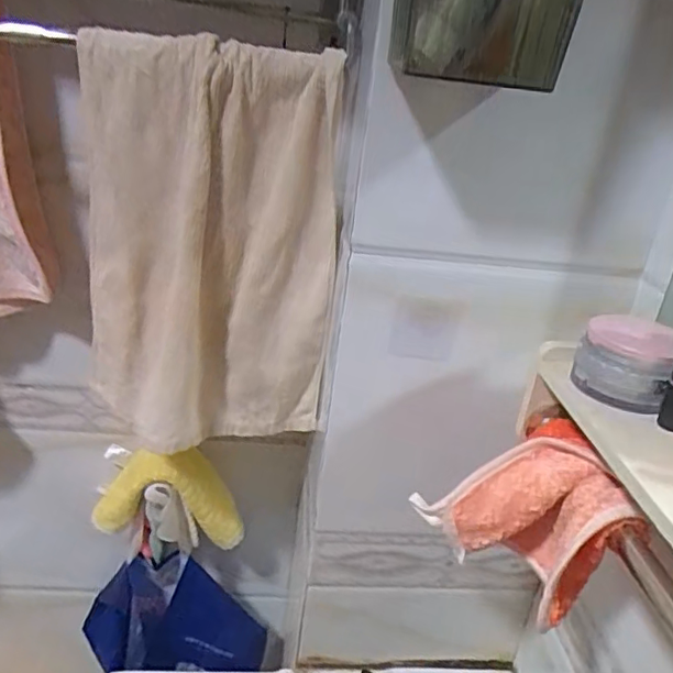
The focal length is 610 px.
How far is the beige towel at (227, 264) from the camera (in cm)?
60.2
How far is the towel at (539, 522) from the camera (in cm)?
47.8
